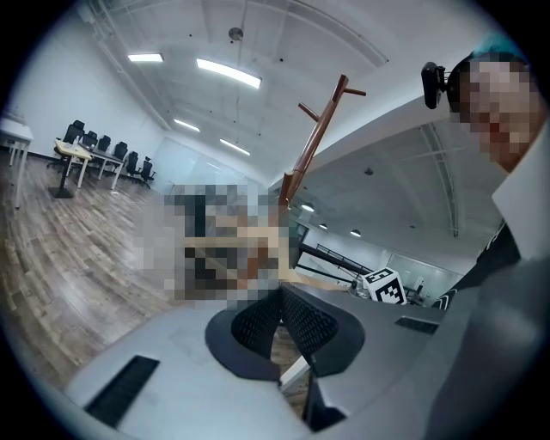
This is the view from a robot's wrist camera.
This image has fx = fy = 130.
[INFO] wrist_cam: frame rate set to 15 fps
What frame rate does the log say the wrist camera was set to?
The log says the wrist camera was set to 15 fps.
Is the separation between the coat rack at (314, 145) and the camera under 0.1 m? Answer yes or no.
No
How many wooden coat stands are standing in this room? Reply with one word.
One
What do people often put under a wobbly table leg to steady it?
A folded piece of paper or card
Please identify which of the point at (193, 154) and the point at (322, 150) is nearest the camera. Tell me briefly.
Closer: the point at (322, 150)
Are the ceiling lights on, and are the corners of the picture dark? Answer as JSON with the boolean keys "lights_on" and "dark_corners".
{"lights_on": true, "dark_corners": true}
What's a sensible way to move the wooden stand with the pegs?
Hold it by its main pole rather than its pegs and keep it upright so it doesn't tip over.
